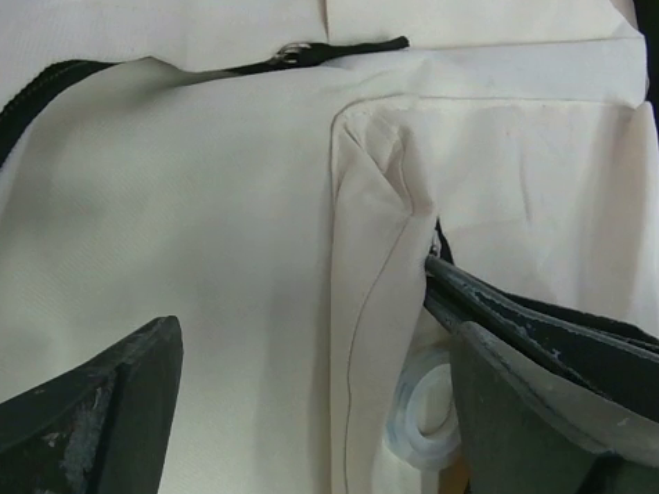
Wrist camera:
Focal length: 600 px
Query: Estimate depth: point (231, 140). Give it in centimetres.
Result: Looks like 20.2 cm.
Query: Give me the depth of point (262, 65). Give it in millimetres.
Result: Roughly 211 mm from the viewpoint.
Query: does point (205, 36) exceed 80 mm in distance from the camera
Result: yes
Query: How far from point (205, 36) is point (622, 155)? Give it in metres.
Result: 0.207 m or so.
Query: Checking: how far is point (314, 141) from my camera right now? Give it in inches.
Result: About 8.5 in from the camera.
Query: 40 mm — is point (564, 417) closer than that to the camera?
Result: no
